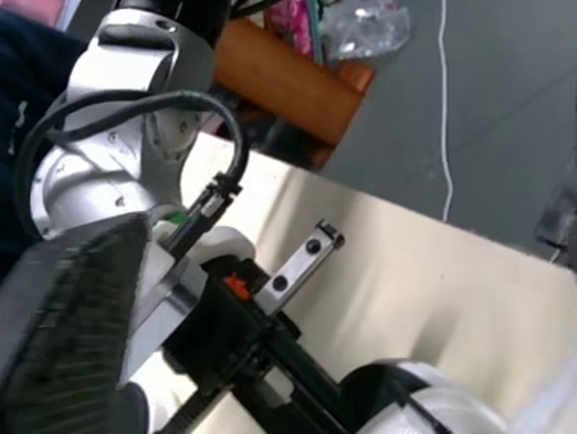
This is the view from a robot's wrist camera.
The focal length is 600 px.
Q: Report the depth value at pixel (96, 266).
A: 7.9 cm.
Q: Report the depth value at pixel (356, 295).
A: 33.1 cm.
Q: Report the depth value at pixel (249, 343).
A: 23.6 cm.
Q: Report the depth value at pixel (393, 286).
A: 31.5 cm.
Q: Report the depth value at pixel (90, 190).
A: 25.2 cm.
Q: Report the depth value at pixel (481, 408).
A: 23.3 cm.
